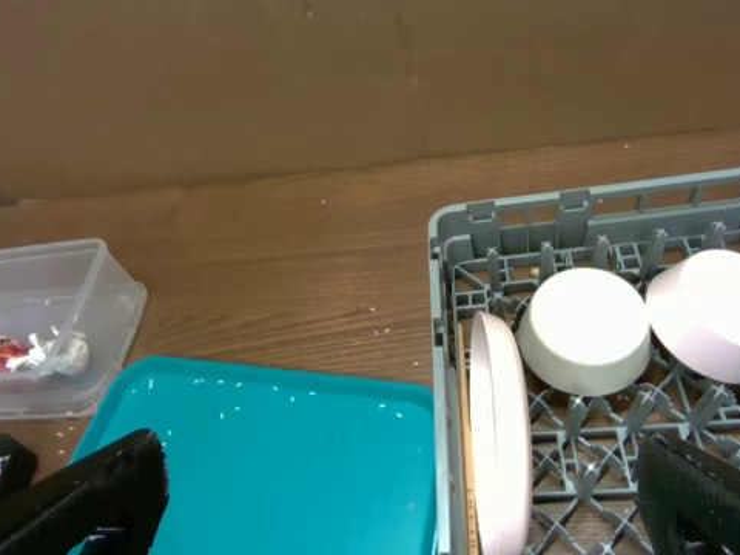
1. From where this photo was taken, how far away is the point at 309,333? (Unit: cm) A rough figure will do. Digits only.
60
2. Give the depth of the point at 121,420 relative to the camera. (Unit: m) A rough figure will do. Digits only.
0.59
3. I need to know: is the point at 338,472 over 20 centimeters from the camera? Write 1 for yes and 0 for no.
1
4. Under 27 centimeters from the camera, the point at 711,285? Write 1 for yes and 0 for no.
0
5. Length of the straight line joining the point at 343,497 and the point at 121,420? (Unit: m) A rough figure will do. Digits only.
0.29
